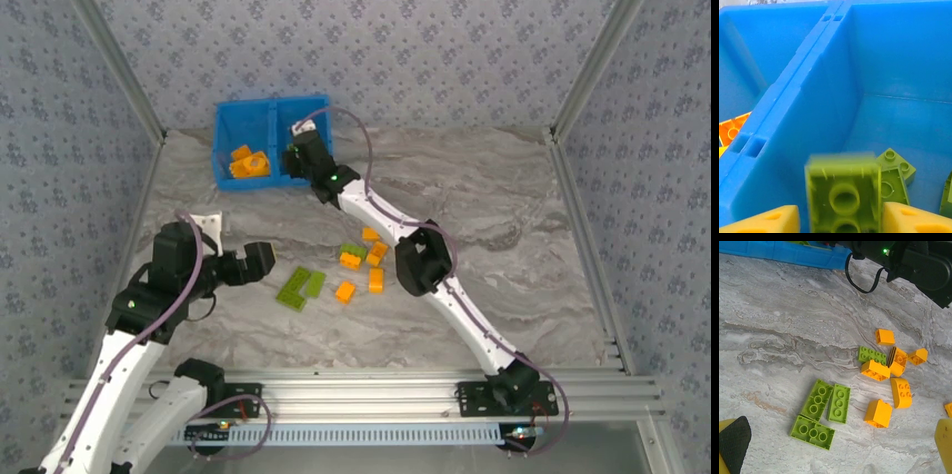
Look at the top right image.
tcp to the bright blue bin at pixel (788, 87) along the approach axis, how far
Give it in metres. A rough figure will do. ~0.07 m
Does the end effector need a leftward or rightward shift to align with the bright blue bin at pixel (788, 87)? left
